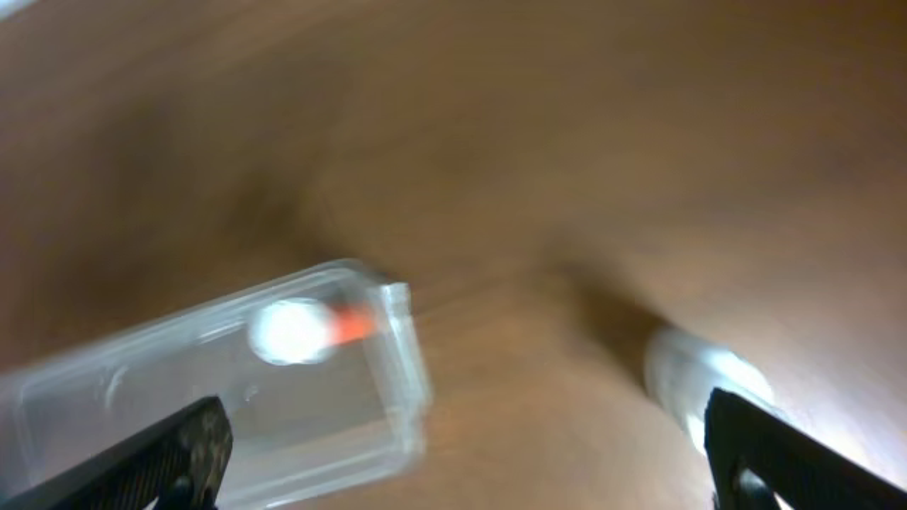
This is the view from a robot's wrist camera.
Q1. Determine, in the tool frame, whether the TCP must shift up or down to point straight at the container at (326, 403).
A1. down

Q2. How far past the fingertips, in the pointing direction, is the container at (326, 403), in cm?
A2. 22.4

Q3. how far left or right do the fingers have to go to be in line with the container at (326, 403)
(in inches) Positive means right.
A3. -4.1

